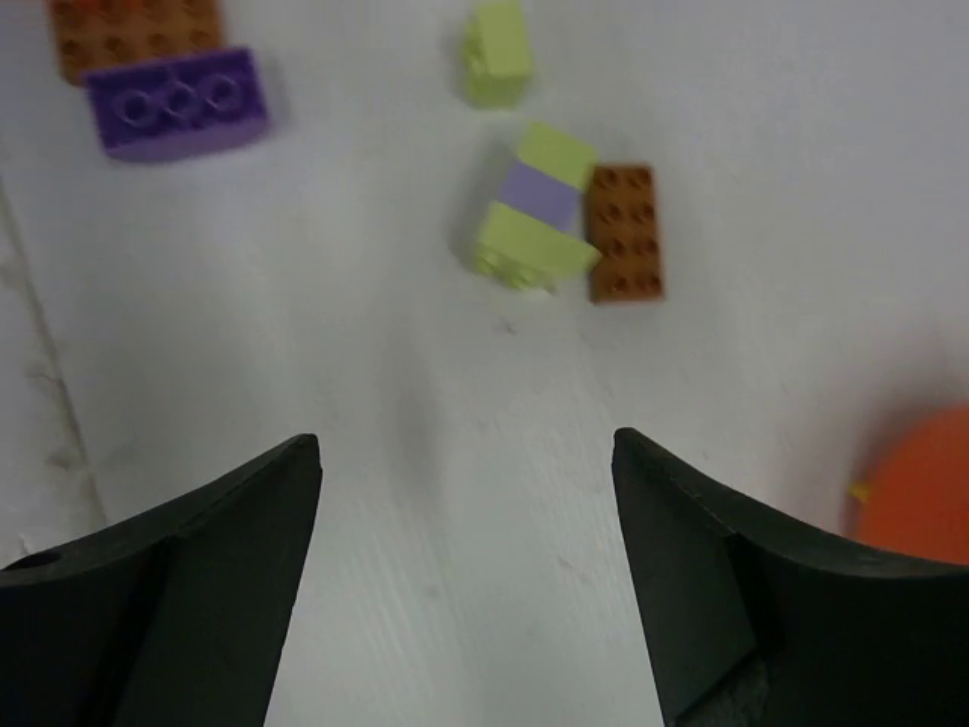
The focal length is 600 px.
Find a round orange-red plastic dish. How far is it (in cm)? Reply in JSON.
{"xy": [913, 514], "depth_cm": 24.6}
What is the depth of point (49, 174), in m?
0.240
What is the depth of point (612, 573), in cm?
27.3
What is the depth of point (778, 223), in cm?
29.5
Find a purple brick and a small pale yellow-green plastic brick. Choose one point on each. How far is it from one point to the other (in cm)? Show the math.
Purple brick: pixel (167, 109), depth ≈ 22.8 cm
Small pale yellow-green plastic brick: pixel (550, 150), depth ≈ 24.4 cm
Gap across the image ≈ 14.9 cm
Depth gap = 24.4 − 22.8 = 1.6 cm
Distance = √(gap across the image² + depth gap²) = √(14.9² + 1.6²) = 15.0 cm
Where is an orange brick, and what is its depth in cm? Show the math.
Pixel: (621, 197)
Edges: (620, 166), (628, 300)
Size in the image = √((628 − 620)² + (300 − 166)²) = 134 px
True size ≈ 6.2 cm
Depth = focal length × true size ÷ size in the image = 600 × 6.2 ÷ 134 = 27.8 cm
